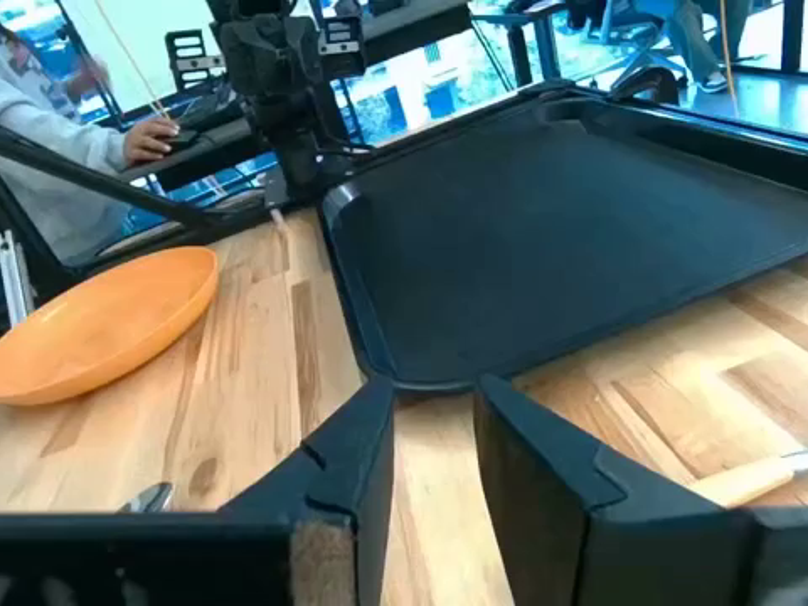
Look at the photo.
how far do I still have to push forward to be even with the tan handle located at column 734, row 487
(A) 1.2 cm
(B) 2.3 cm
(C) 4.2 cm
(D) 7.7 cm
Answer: D
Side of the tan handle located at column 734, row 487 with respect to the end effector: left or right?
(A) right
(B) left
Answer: A
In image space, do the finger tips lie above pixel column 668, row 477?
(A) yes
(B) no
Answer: A
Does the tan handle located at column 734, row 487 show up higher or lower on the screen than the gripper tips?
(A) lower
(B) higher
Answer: A
